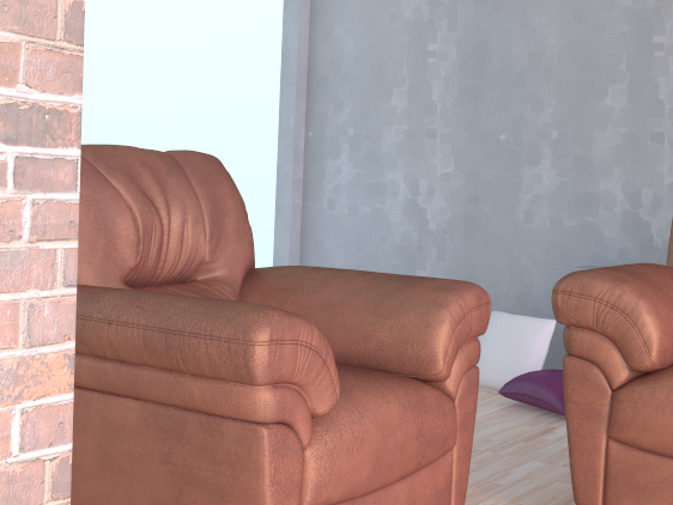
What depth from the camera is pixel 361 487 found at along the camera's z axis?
216 cm

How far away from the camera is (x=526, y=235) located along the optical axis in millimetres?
4645

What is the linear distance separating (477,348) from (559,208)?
6.90 ft

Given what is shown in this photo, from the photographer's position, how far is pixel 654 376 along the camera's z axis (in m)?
2.60

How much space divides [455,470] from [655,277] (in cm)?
82

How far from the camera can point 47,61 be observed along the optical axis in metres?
1.17

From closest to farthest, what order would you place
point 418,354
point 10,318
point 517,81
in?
point 10,318 < point 418,354 < point 517,81

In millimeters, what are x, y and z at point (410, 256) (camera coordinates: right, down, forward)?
(346, 19, 4984)

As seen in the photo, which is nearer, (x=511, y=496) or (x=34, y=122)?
(x=34, y=122)

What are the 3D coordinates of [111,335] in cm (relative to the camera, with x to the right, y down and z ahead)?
(-43, 16, 204)

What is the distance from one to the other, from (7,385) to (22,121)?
0.95ft

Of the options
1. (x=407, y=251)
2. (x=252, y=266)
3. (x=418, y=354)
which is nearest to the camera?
(x=418, y=354)

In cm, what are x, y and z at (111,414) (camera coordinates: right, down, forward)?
(-44, 32, 211)

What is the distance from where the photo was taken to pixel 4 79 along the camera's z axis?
112cm

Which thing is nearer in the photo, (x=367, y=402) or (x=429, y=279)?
(x=367, y=402)

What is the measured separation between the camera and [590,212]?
447cm

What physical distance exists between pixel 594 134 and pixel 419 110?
0.86 meters

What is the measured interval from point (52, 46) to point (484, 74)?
12.2 feet

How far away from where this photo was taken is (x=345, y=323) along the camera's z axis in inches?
101

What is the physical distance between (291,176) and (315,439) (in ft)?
10.8

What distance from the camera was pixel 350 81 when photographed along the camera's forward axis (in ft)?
16.9

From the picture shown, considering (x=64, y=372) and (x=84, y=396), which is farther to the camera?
(x=84, y=396)

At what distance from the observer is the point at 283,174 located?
5276mm
